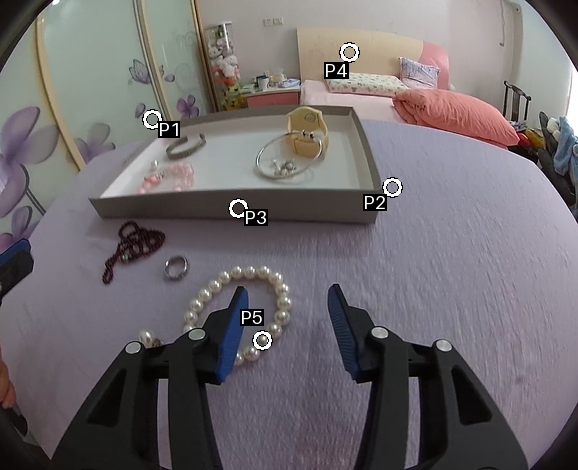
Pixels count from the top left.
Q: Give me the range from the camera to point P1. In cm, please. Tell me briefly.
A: 109.7cm from the camera.
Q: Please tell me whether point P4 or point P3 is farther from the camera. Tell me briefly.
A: That's point P4.
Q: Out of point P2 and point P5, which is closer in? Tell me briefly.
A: Closer: point P5
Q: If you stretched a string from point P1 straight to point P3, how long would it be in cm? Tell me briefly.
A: The distance is about 143.9cm.
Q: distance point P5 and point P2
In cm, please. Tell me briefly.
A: ~18.2cm
